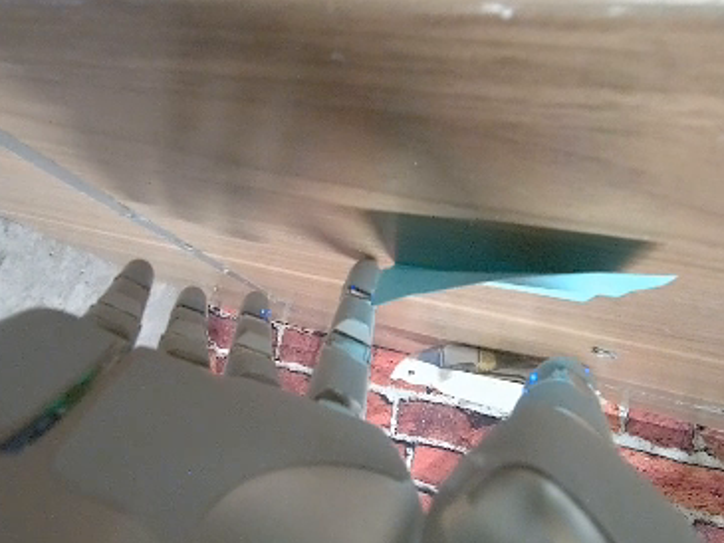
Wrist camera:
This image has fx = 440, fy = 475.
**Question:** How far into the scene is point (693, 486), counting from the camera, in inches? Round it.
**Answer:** 27 inches

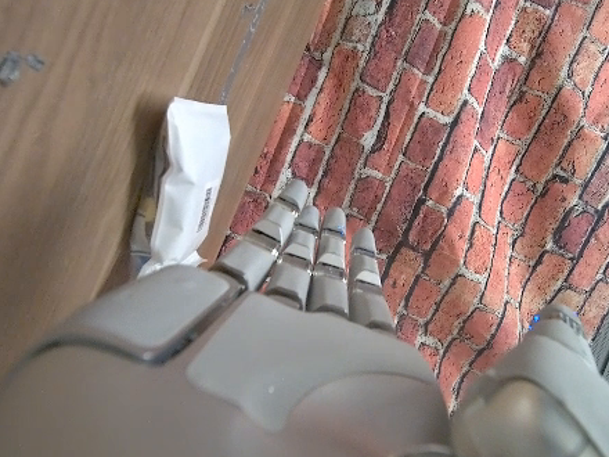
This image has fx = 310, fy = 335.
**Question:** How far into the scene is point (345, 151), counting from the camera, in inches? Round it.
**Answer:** 25 inches

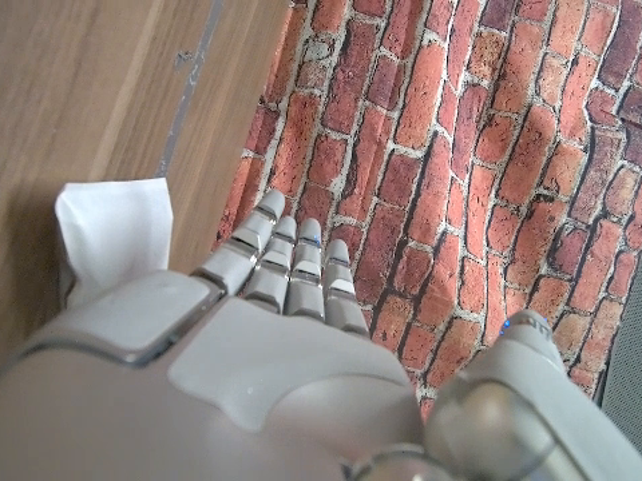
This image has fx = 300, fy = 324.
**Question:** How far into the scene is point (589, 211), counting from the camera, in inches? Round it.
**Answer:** 23 inches

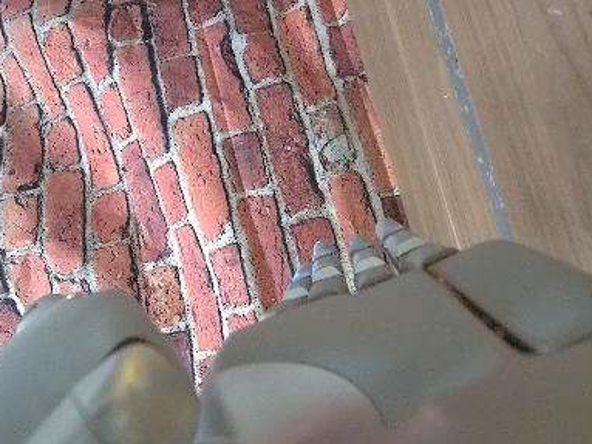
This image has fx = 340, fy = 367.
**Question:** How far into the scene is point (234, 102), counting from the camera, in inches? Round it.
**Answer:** 21 inches

